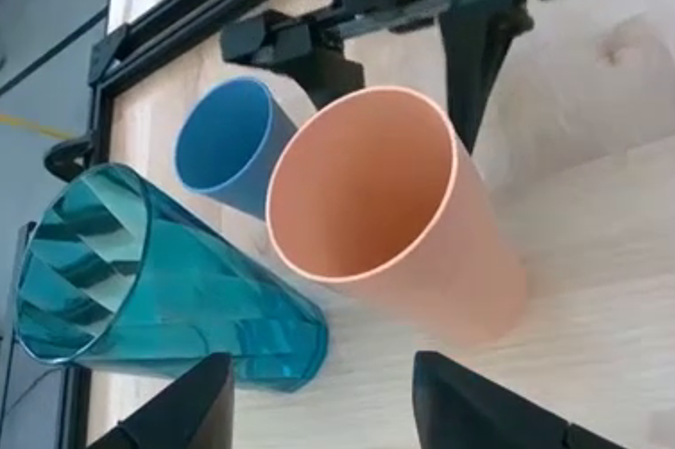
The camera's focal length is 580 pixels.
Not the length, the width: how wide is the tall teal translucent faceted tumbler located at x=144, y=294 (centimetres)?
about 7 cm
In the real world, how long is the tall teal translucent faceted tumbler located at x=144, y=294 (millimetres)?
about 137 mm
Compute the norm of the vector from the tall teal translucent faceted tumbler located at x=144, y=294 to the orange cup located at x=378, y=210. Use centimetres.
about 11 cm
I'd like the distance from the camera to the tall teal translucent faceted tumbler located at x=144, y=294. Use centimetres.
about 22 cm
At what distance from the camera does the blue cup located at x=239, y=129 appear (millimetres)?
about 394 mm
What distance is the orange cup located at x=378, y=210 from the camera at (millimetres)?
about 251 mm
